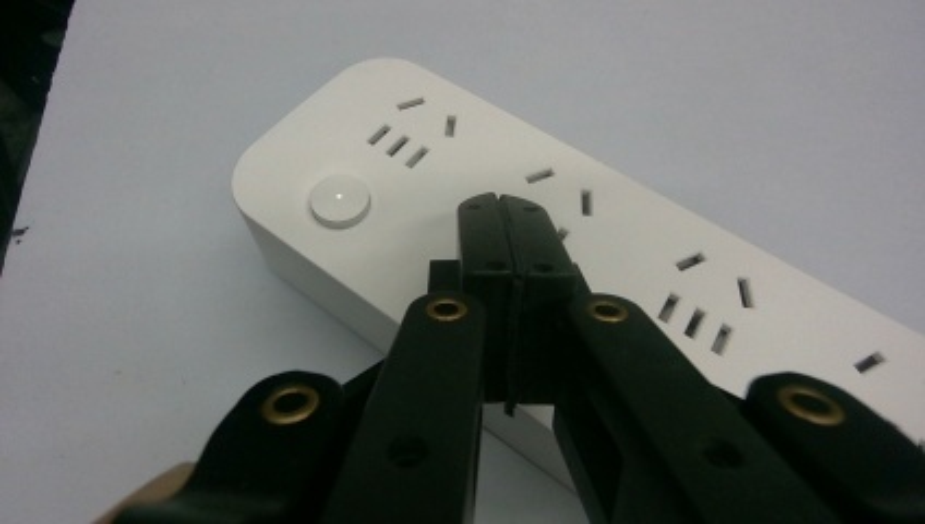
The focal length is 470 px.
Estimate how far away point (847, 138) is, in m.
0.175
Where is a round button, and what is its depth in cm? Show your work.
Pixel: (339, 201)
Edge pixels: (310, 201), (369, 201)
Size in the image = 369 - 310 = 59 px
Real size ≈ 1.4 cm
Distance from the camera = focal length * real size / size in the image = 470 * 1.4 / 59 = 11.2 cm
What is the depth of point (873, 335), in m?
0.102
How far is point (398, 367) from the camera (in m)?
0.063
